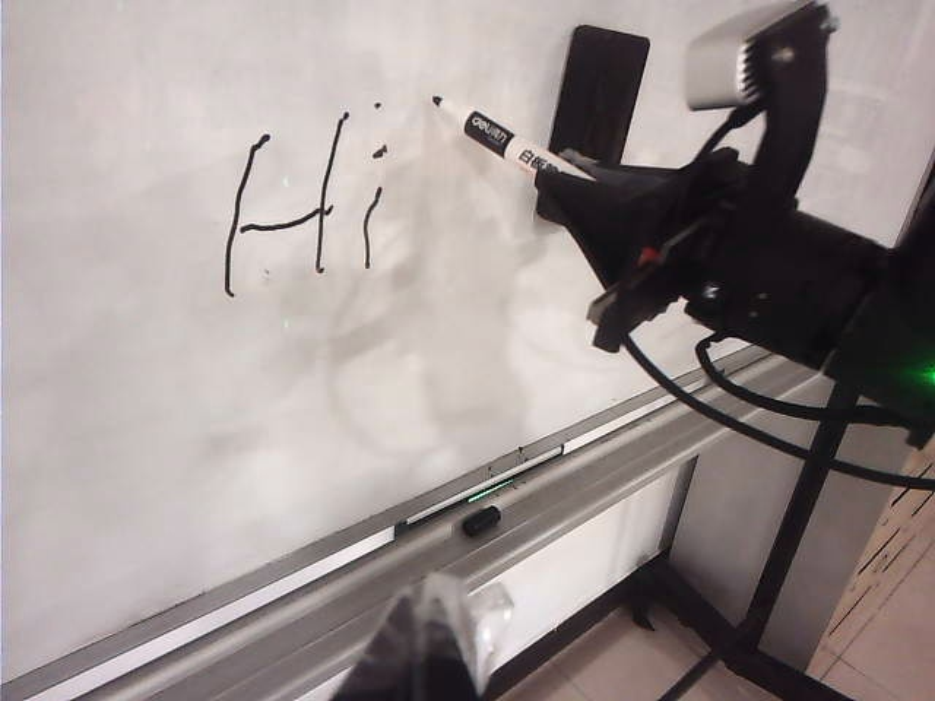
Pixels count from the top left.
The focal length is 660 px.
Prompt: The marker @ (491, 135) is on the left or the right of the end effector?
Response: Right.

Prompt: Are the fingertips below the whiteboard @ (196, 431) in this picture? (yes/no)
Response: Yes.

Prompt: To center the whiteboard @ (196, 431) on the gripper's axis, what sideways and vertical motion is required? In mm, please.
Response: Left by 147 mm, down by 134 mm.

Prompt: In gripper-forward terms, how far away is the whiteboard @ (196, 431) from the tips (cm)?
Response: 22.9 cm.

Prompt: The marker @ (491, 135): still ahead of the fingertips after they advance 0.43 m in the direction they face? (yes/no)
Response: No.

